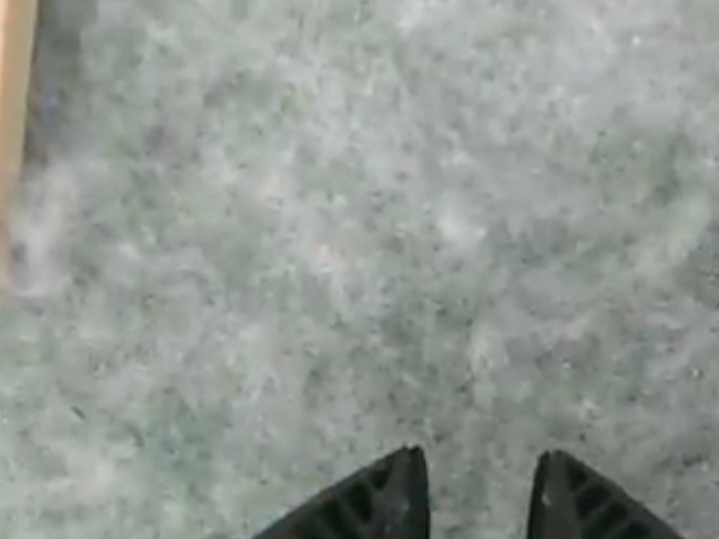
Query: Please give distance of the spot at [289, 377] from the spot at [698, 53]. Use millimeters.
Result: 72 millimeters
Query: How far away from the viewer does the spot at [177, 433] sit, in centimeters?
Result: 13.9 centimeters
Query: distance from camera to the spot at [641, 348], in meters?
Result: 0.136 meters
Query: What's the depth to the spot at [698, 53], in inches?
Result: 5.3 inches
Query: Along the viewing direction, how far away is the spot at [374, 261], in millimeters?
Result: 137 millimeters
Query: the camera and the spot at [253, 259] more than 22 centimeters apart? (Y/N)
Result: N
